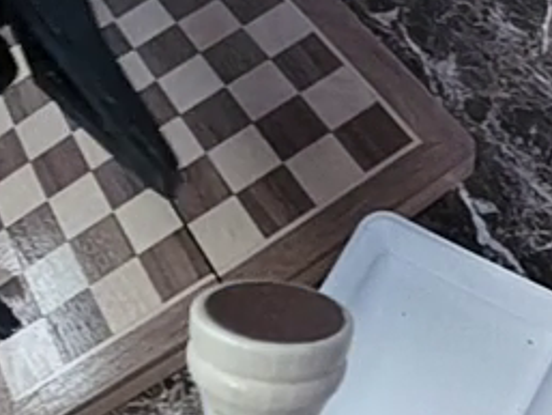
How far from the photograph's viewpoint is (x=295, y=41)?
408 millimetres

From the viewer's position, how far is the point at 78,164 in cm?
40.0

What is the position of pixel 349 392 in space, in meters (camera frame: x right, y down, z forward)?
(0.035, 0.087, 0.340)

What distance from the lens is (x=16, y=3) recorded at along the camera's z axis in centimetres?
15.9

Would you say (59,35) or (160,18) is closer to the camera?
(59,35)

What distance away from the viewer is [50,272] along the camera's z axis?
373mm

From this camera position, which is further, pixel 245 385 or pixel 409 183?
pixel 409 183

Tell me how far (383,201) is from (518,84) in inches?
4.49

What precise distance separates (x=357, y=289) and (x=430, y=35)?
163mm

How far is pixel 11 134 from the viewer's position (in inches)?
16.53

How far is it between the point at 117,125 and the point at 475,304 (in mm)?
238

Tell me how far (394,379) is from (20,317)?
0.191 metres

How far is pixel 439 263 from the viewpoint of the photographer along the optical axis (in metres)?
0.339

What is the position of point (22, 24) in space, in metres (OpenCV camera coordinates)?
(-0.066, -0.047, 0.179)

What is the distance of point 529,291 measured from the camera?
30.7 centimetres

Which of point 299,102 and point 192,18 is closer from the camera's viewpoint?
point 299,102

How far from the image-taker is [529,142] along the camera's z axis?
0.380 metres

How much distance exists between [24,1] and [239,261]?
217 millimetres

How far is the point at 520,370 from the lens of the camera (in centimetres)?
32.8

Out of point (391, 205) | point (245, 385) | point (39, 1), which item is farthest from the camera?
point (391, 205)

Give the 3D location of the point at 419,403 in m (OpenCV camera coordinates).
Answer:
(0.067, 0.091, 0.332)

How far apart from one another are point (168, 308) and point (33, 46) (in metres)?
0.190

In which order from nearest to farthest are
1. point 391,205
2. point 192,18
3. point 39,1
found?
1. point 39,1
2. point 391,205
3. point 192,18
